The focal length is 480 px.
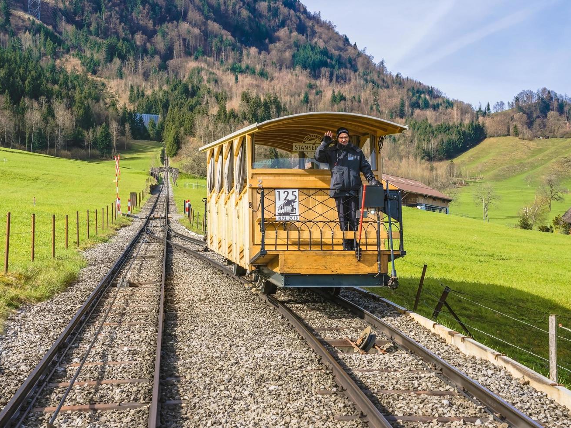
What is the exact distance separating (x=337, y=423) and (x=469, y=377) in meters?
2.02

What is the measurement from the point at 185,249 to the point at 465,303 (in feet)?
33.7

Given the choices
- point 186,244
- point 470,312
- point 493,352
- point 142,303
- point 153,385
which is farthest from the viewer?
point 186,244

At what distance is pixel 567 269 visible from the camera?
81.7 ft

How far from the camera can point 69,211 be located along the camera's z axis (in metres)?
31.6

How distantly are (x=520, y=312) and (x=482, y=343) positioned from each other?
17.0 feet

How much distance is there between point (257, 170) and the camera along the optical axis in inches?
346

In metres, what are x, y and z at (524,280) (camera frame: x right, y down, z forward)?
(9.80, 2.72, 19.54)

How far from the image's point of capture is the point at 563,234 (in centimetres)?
5656

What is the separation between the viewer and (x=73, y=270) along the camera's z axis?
12.8 meters

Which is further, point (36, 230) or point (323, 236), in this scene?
point (36, 230)

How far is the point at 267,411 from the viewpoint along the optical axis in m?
4.63

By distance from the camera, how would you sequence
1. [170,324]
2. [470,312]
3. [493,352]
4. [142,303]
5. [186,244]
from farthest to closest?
[186,244]
[470,312]
[142,303]
[170,324]
[493,352]

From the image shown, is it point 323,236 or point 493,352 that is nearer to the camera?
point 493,352

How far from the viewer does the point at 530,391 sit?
5.17m

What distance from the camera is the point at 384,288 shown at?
14056 mm

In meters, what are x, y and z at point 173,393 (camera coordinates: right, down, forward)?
(-1.17, 1.89, 5.04)

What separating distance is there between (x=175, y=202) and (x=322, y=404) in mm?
50752

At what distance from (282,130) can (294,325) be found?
3.66 m

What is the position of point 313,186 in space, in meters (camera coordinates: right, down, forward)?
(0.51, -0.52, 8.90)

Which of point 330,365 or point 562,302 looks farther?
point 562,302

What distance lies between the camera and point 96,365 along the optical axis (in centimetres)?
591

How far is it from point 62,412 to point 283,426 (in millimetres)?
2144
